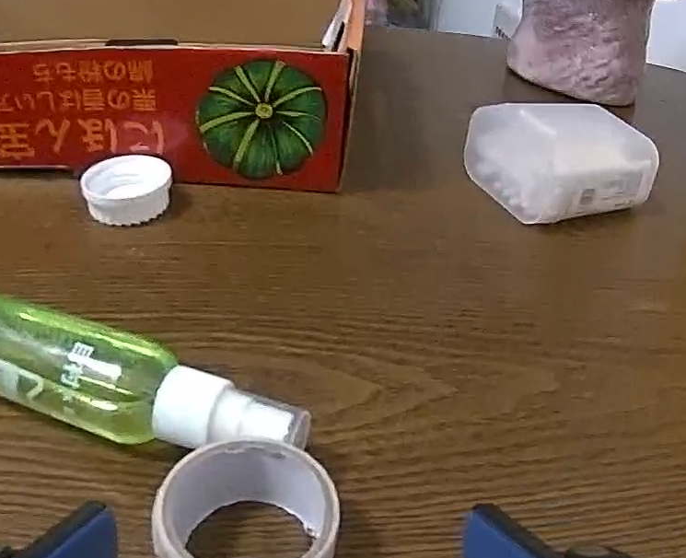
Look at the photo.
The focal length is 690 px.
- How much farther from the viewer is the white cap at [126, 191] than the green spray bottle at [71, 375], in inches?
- About 4.3 inches.
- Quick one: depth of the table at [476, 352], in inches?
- Depth: 9.9 inches.
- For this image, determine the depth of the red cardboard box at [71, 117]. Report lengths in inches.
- Estimated at 12.2 inches.
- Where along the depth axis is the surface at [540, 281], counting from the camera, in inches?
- Somewhere near 11.5 inches.
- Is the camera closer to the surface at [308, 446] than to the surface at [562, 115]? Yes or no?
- Yes.
